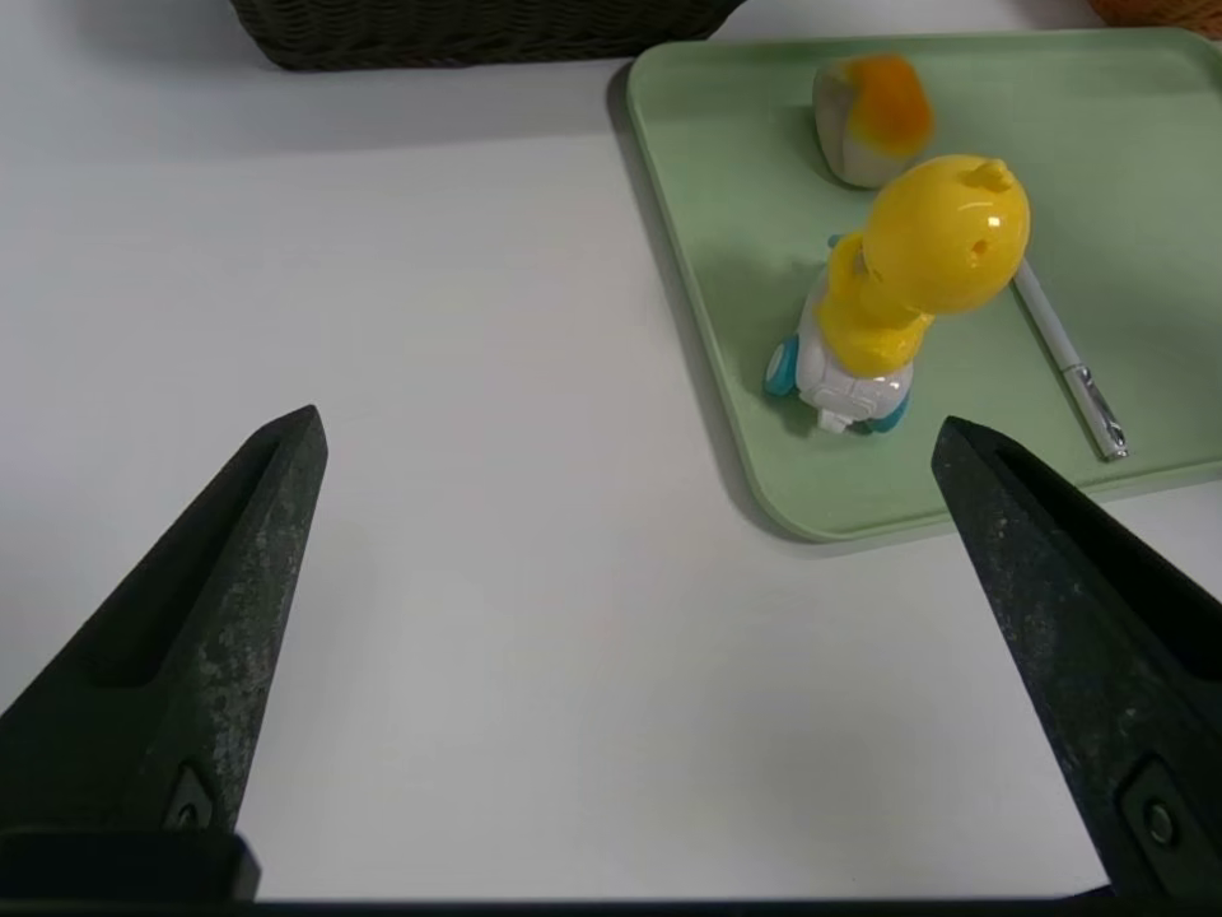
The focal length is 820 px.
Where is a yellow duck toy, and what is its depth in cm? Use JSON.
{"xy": [918, 269], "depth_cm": 27.3}
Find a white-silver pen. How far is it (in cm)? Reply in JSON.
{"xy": [1100, 422], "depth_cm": 36.8}
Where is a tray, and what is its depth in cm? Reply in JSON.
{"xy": [1202, 269], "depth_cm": 42.7}
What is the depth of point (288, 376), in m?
0.33
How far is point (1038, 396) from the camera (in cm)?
37.9
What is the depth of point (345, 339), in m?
0.34
